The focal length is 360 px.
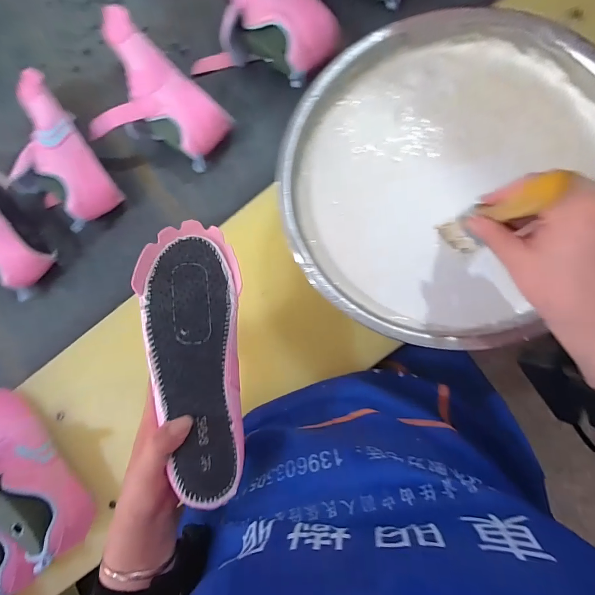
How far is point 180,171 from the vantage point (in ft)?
1.82

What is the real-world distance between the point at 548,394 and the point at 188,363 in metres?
0.31

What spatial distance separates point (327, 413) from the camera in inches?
14.36

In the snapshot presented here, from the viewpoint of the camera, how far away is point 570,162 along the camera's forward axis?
40.3 centimetres

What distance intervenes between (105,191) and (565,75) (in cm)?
56.2

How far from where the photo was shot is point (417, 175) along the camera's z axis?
15.93 inches

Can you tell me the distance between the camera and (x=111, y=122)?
525 millimetres

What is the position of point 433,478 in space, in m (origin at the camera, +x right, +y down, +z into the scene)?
(0.098, 0.135, 0.266)

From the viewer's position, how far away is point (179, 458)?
277 millimetres

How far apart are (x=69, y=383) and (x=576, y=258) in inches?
22.47

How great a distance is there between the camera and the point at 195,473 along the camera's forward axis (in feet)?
0.91

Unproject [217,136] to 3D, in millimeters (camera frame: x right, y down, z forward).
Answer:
(-119, -227, 515)

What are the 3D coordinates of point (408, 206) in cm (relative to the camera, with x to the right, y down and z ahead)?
(11.4, -9.5, 40.4)

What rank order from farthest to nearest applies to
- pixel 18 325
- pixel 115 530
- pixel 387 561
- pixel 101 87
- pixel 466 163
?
pixel 101 87 → pixel 18 325 → pixel 466 163 → pixel 115 530 → pixel 387 561

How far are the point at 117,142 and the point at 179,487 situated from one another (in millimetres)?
503

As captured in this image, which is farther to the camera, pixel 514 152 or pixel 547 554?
pixel 514 152

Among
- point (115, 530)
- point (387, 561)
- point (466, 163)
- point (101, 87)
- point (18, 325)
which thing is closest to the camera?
point (387, 561)

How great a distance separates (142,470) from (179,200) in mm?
404

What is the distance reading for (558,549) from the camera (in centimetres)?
20.5

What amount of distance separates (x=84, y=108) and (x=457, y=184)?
0.58 metres

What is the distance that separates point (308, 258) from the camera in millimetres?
378

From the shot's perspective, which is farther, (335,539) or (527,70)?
(527,70)

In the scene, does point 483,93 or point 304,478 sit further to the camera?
point 483,93
